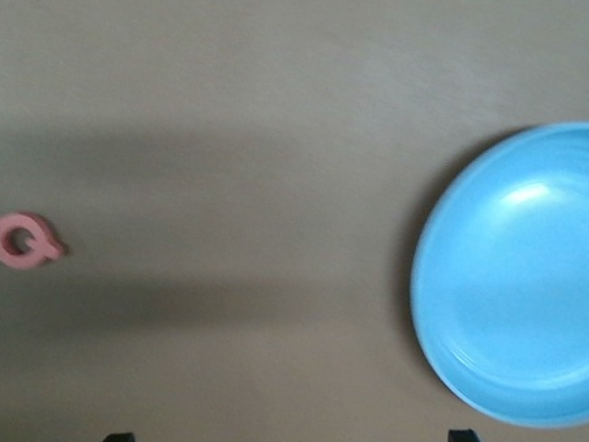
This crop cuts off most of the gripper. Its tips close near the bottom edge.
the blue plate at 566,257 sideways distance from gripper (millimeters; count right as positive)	171
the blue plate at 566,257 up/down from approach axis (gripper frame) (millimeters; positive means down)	-31
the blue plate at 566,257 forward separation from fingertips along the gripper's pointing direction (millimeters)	190
